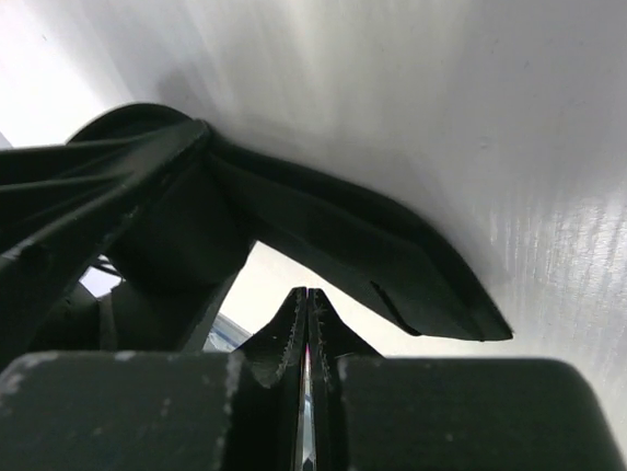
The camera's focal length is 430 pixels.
Depth of point column 221, row 121 from the viewer?
[A] 62.0 centimetres
[B] 14.8 centimetres
[C] 30.3 centimetres
[D] 7.2 centimetres
[B]
Point column 267, row 293 from point column 570, row 305, distance?
[A] 5.3 centimetres
[B] 11.8 centimetres
[C] 17.6 centimetres
[D] 8.0 centimetres
[C]
Please report the distance between the lens and point column 570, row 305.
[A] 10.0 centimetres
[B] 6.3 centimetres
[C] 25.2 centimetres
[D] 15.9 centimetres
[A]
Which one is farther, camera-wise: point column 267, row 293 or point column 567, row 71?
[A] point column 267, row 293
[B] point column 567, row 71
[A]
How far apart are point column 221, row 121 and point column 151, row 61 in real space, point to point?
[A] 3.4 centimetres
[B] 2.2 centimetres
[A]
Do you think point column 151, row 61 or point column 571, row 362 is closer to the camera?
[A] point column 571, row 362
[B] point column 151, row 61
[A]
